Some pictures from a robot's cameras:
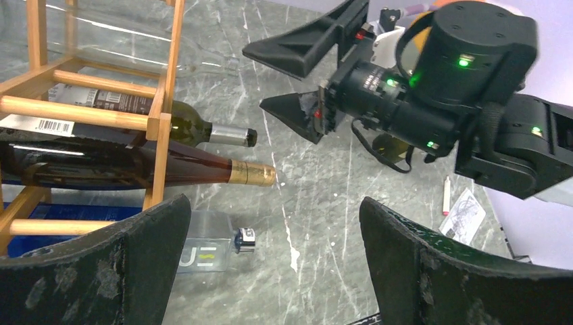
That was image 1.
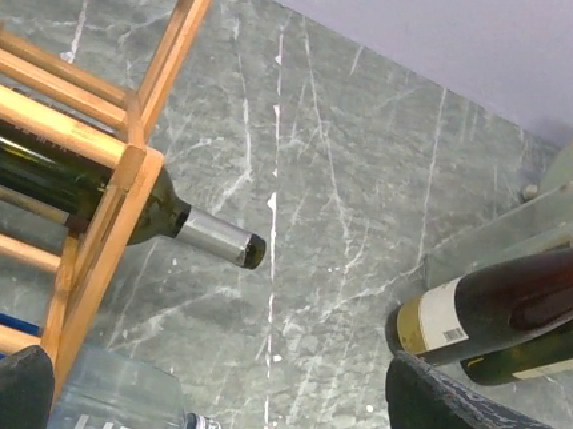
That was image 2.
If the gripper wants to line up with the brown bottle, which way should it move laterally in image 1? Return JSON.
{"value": "left"}
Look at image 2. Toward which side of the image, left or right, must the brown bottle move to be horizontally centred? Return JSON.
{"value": "left"}
